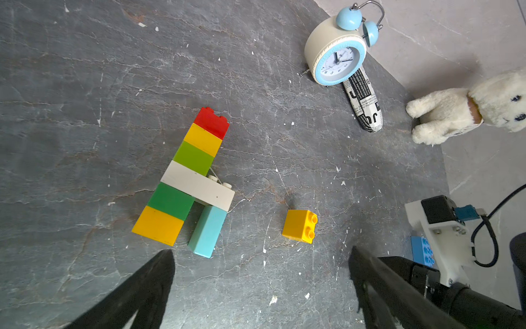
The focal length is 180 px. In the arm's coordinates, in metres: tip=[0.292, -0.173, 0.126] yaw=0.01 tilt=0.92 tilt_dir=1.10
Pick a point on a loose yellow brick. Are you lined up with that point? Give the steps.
Loose yellow brick: pixel (298, 226)
Going straight down, the gripper lands at: (214, 245)
Error right in the picture ≈ 0.099 m
Error up in the picture ≈ 0.013 m
Picture right, in the arm's axes = (cos(yaw), sin(yaw)) = (cos(0.01), sin(0.01)) = (1.000, 0.010)
Picture up, in the arm's axes = (-sin(yaw), cos(yaw)) = (-0.010, 1.000)
Move = error right * picture right + error up * picture up = 0.099 * (1.000, 0.010) + 0.013 * (-0.010, 1.000) = (0.099, 0.014) m
Goal = tip + move = (0.292, -0.173) + (0.099, 0.014) = (0.391, -0.159) m
Distance to move = sqrt(0.099^2 + 0.014^2) = 0.100 m
Lined up (within 0.02 m)? 0.100 >= 0.02, so no
